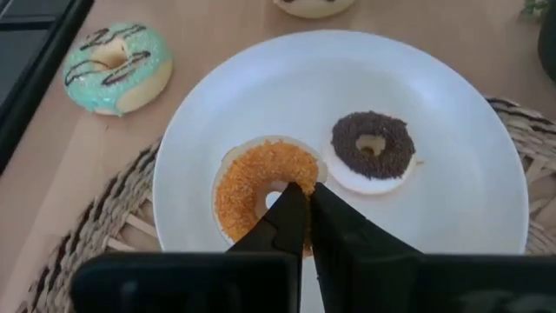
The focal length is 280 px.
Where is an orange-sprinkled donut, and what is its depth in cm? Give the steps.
Pixel: (252, 188)
Edges: (213, 208), (310, 147)
Apparent size = sqrt((310 - 213)**2 + (208 - 147)**2) = 115 px
True size ~ 4.2 cm
Distance = focal length * true size / apparent size = 280 * 4.2 / 115 = 10.2 cm
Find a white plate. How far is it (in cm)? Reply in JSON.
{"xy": [452, 216], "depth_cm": 15.0}
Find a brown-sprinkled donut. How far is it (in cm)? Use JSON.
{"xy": [372, 149], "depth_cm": 15.5}
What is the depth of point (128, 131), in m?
0.216
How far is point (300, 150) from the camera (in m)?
0.106
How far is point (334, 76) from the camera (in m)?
0.197
